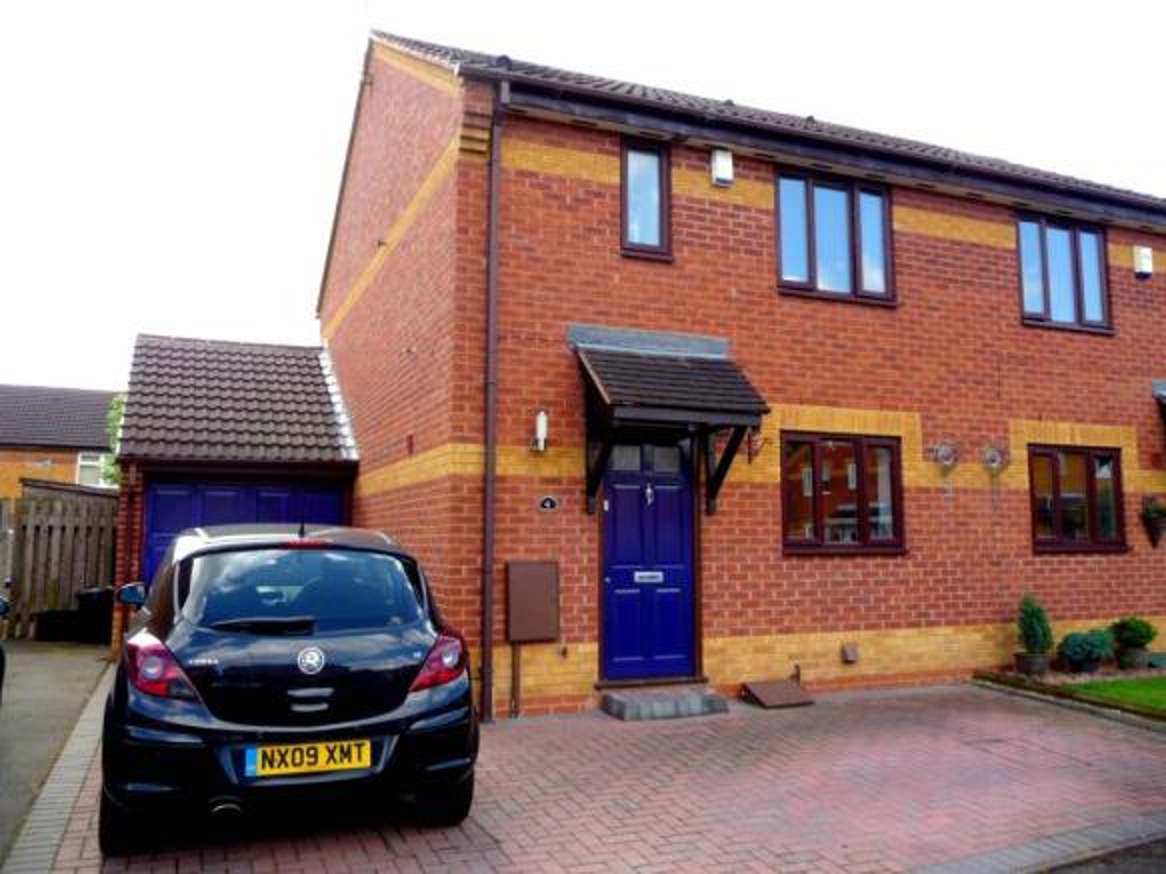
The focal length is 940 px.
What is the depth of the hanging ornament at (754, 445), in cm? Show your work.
Opposite edges: (756, 428), (752, 463)
Actual size ≈ 29.7 cm
Apparent size = √((756 - 752)² + (463 - 428)²) = 35 px
Depth = focal length × actual size / apparent size = 940 × 29.7 / 35 = 797.7 cm
